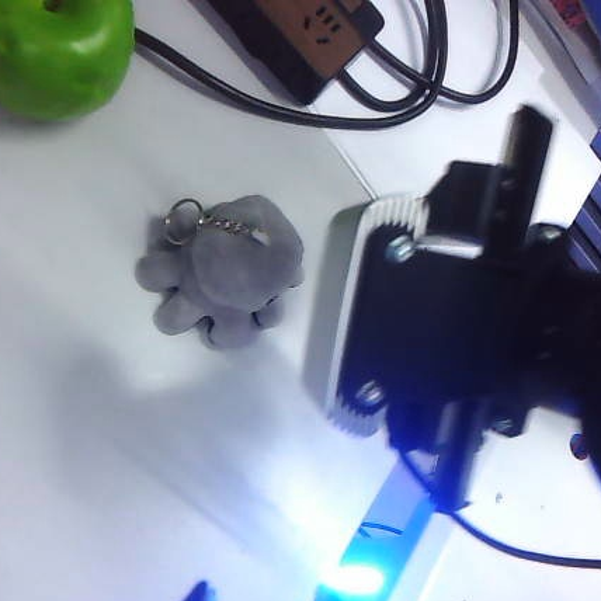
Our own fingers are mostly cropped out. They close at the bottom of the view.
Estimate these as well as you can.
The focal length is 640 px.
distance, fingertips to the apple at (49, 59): 26cm
